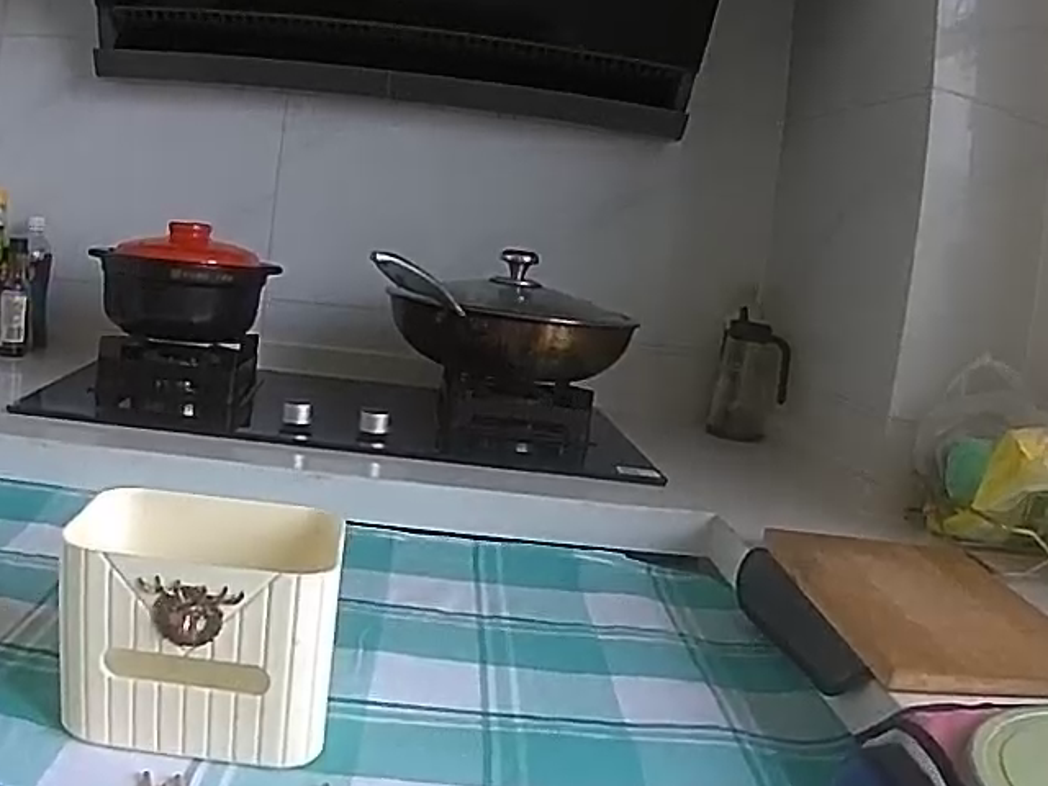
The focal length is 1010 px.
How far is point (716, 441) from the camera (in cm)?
138.4
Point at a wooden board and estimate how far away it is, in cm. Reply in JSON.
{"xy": [924, 613], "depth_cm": 69.5}
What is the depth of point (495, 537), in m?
1.001
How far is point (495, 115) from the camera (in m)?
1.463
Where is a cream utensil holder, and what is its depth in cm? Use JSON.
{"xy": [197, 642], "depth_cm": 53.7}
